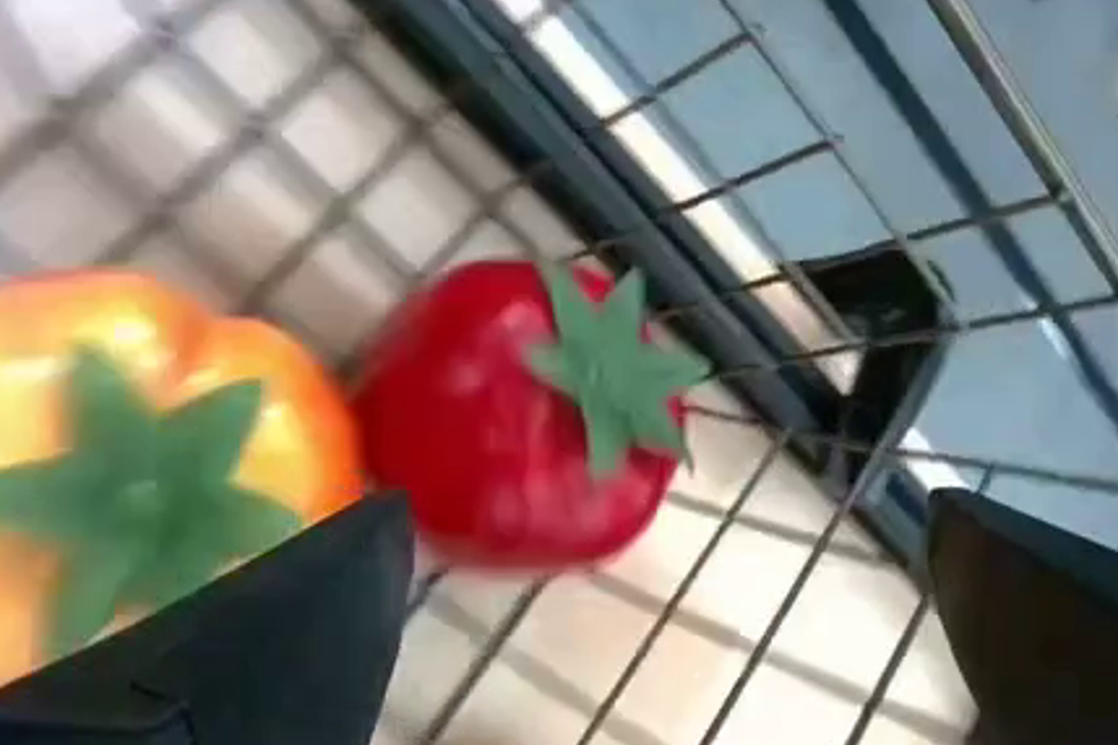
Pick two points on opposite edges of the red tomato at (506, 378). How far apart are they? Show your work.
Actual size ≈ 6.7 cm
Opposite edges: (431, 283), (635, 540)
Apparent size = √((635 - 431)² + (540 - 283)²) = 328 px
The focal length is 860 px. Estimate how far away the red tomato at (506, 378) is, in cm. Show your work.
Distance = focal length · actual size / apparent size = 860 · 6.7 / 328 = 17.6 cm
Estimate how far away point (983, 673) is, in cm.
9.5
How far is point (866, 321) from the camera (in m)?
0.265
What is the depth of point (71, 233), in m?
0.177
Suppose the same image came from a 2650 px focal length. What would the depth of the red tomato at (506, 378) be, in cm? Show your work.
Distance = focal length · actual size / apparent size = 2650 · 6.7 / 328 = 54.1 cm
